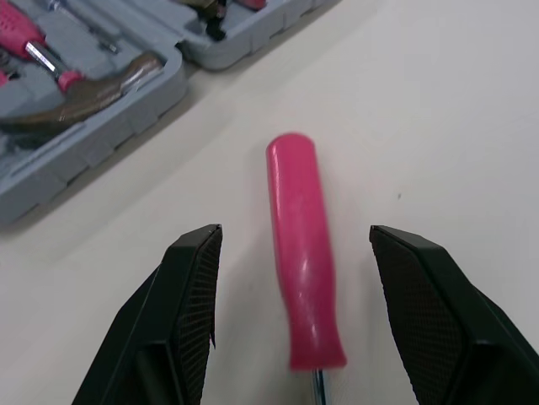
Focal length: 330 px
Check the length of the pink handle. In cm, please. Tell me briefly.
Taking its longest dimension, the pink handle measures about 8.7 cm.
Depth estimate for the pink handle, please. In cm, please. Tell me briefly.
The range from the camera to the pink handle is 11.5 cm.
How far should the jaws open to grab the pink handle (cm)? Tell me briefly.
The span of the pink handle from edge to edge is 2.1 cm.
